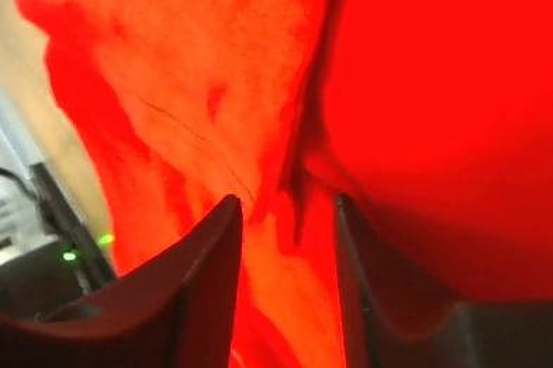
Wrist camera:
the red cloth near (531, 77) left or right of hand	right
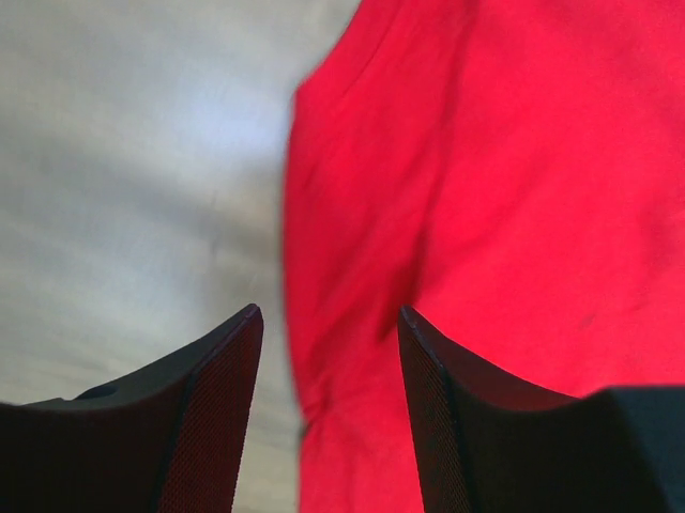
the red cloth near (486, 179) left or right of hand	right
